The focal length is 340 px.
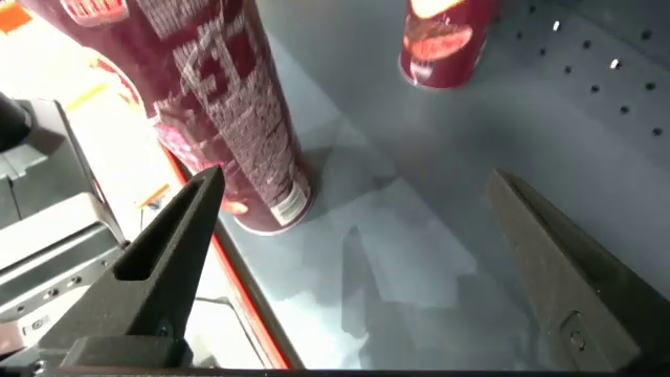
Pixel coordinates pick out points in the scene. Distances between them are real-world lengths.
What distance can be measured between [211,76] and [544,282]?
0.12 meters

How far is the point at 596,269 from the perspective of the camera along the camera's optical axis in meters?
0.08

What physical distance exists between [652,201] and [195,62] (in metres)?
0.31

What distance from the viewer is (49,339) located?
2.43 inches

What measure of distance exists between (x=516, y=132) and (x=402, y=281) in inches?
6.09

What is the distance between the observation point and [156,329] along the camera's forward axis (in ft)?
0.24

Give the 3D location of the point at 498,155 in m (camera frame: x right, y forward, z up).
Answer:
(0.130, 0.271, 0.026)

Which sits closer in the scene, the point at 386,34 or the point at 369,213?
the point at 369,213

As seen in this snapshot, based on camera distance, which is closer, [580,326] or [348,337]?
[580,326]

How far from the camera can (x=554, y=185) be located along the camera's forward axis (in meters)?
0.26

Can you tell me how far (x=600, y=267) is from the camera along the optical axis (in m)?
0.08

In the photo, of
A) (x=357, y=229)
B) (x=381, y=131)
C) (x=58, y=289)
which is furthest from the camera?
(x=58, y=289)

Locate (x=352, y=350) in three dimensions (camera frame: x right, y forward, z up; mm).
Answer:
(11, 224, -106)

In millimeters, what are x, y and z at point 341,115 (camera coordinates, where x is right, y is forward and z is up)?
(6, 299, 64)

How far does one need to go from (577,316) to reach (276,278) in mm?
199

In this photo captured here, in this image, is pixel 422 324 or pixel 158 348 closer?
pixel 158 348

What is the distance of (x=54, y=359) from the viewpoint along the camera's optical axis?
60 mm

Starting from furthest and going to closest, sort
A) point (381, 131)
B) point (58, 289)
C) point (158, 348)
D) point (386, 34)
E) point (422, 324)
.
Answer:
point (58, 289) > point (386, 34) > point (381, 131) > point (422, 324) > point (158, 348)

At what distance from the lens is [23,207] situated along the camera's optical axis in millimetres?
440

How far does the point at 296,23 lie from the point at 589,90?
0.27 meters

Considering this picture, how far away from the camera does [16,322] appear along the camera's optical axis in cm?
37.1

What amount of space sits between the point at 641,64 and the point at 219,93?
0.29 metres

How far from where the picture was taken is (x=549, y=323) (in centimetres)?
8.7
